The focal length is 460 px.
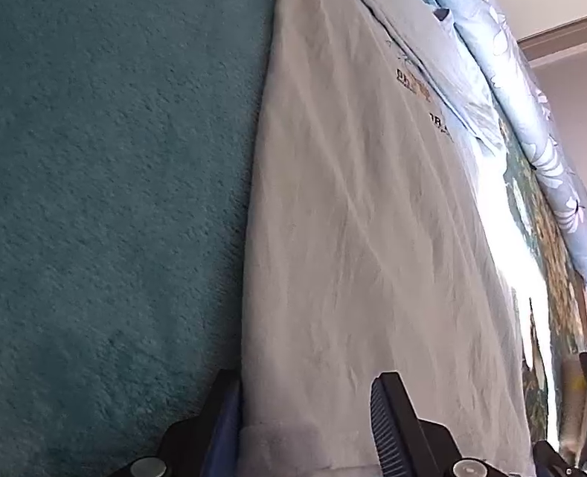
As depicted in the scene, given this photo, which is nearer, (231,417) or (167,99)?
(231,417)

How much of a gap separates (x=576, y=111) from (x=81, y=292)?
3.509 meters

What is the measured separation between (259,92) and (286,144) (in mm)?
26

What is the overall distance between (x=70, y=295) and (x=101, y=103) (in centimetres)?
5.3

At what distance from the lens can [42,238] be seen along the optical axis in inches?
3.57

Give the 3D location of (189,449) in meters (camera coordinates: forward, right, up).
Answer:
(0.083, -0.021, -0.042)

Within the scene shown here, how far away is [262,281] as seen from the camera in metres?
0.137

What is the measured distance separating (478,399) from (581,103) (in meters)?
3.393

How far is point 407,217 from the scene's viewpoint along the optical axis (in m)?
0.223

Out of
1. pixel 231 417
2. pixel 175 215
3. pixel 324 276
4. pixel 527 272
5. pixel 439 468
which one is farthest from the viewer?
pixel 527 272

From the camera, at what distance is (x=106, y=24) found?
11.9 centimetres

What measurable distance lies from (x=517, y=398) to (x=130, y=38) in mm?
349

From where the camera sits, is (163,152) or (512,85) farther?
(512,85)

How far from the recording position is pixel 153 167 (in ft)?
0.399

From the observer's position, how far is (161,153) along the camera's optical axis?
125 mm

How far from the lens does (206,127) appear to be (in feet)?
0.469

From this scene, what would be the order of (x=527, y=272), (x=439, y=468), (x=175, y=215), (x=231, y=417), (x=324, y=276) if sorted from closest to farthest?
(x=439, y=468) → (x=231, y=417) → (x=175, y=215) → (x=324, y=276) → (x=527, y=272)

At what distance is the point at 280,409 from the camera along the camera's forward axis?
122 mm

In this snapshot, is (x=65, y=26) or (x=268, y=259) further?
(x=268, y=259)

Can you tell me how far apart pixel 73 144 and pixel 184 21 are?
73mm

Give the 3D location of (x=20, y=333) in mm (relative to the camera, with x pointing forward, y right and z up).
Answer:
(81, -57, -19)

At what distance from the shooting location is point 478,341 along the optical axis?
0.860ft

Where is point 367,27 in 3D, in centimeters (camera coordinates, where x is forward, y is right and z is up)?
(26.5, 4.6, 13.4)
